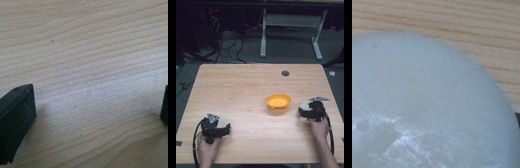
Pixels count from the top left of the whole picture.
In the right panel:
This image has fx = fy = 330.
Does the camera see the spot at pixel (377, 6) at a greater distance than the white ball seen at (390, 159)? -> yes
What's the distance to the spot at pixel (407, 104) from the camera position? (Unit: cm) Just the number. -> 7.4
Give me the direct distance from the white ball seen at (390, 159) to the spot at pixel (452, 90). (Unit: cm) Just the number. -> 2.2
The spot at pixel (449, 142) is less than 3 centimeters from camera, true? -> no
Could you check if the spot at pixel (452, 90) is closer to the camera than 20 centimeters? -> yes
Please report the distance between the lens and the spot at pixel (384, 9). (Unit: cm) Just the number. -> 14.6
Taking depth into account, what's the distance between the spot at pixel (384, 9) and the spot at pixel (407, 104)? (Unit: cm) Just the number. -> 8.2
